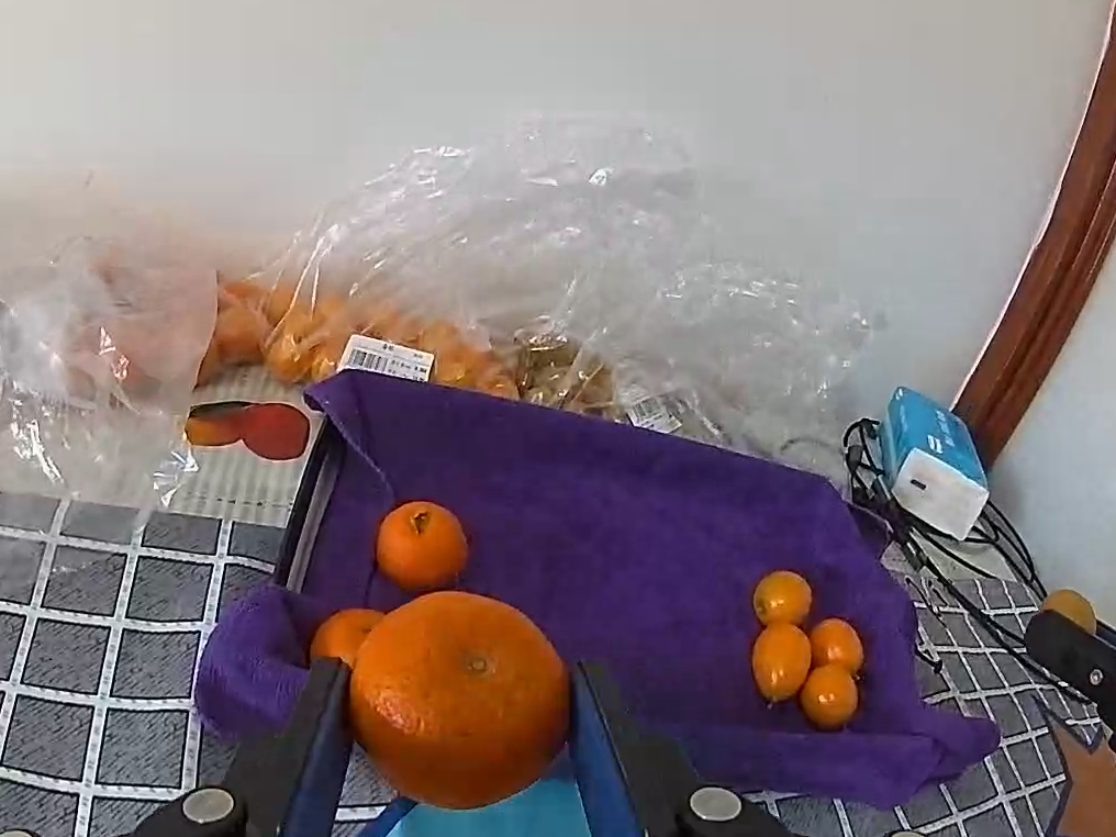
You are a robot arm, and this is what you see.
<question>Seen from the camera, in which direction would pushing the tangerine at <784, 651> sideways first bring it nearer to the orange at <460, 685>: left or right?</question>
<answer>left</answer>
<question>Setting something down next to the orange at <460, 685> but not between the orange at <460, 685> and the tangerine at <784, 651>, which side of the orange at <460, 685> should it go, left or right?</question>
<answer>left</answer>
<question>Does the orange at <460, 685> fail to be nearer the camera than the tangerine at <784, 651>?</question>
<answer>no</answer>
<question>To stretch a string straight from the camera to one object, which needs the longer string, the tangerine at <784, 651> or the orange at <460, 685>?</question>
<answer>the tangerine</answer>
